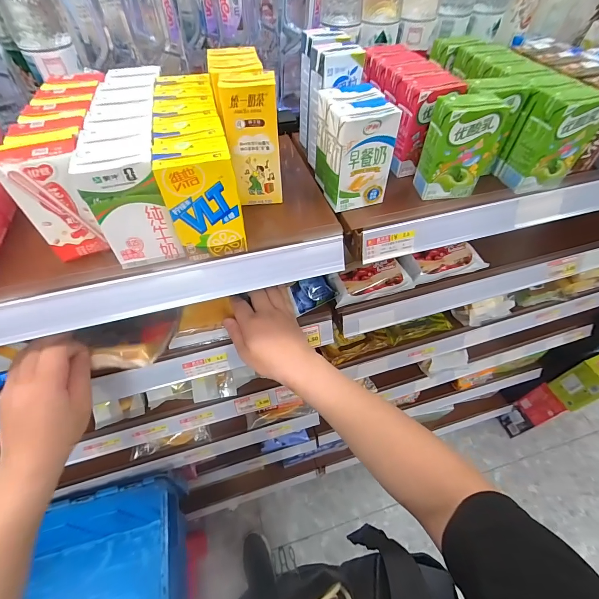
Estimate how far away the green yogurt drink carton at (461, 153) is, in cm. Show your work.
Edges: (477, 93), (444, 199)
Actual size: about 13.1 cm
Apparent size = sqrt((477 - 444)^2 + (199 - 93)^2) = 111 px
Focal length: about 320 px
Distance = focal length * actual size / apparent size = 320 * 13.1 / 111 = 37.8 cm
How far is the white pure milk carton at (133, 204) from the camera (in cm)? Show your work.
Edges: (107, 161), (144, 265)
Actual size: about 10.5 cm
Apparent size = sqrt((144 - 107)^2 + (265 - 161)^2) = 110 px
Distance = focal length * actual size / apparent size = 320 * 10.5 / 110 = 30.5 cm
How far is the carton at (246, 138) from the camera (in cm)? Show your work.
Edges: (245, 73), (255, 204)
Actual size: about 14.8 cm
Apparent size = sqrt((255 - 245)^2 + (204 - 73)^2) = 131 px
Distance = focal length * actual size / apparent size = 320 * 14.8 / 131 = 36.2 cm
